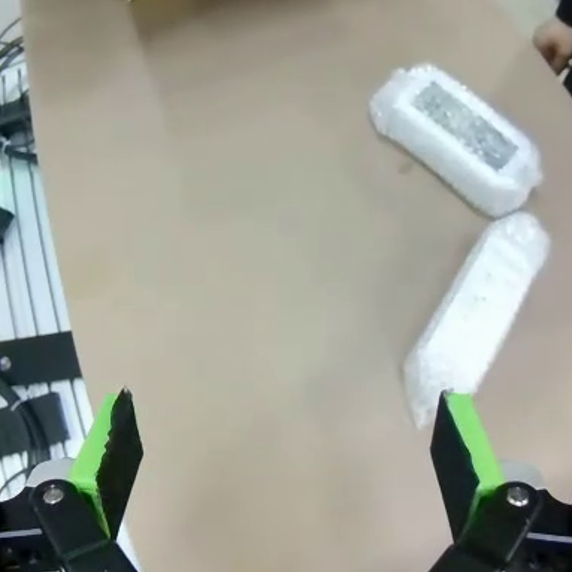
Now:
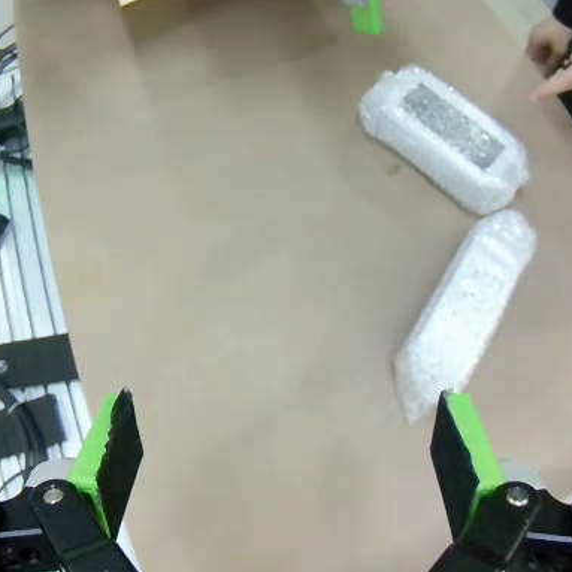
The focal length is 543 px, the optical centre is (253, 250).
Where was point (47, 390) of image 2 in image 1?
[50, 388]
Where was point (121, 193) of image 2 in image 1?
[128, 190]
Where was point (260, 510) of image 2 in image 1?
[265, 513]
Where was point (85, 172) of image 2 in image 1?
[91, 168]
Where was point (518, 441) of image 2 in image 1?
[527, 446]
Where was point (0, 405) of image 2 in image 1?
[3, 402]
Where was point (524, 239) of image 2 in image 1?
[537, 243]
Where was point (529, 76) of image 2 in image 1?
[540, 75]
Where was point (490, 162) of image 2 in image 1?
[503, 162]
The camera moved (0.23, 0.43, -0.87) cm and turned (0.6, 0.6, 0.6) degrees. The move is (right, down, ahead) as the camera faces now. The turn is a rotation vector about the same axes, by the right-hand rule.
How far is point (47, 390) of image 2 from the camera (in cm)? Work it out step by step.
Match in image 1: (50, 388)
Lens distortion: too large to triangulate
Depth ≈ 61.1 cm
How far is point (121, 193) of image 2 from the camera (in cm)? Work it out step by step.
Match in image 1: (128, 190)
Lens distortion: small
With the camera's turn undone = (128, 190) rotated by (-0.6, -0.6, -0.6) degrees = (122, 197)
Shift in y = 197 - 193 = 4 px, too small to triangulate
Depth ≈ 54.5 cm
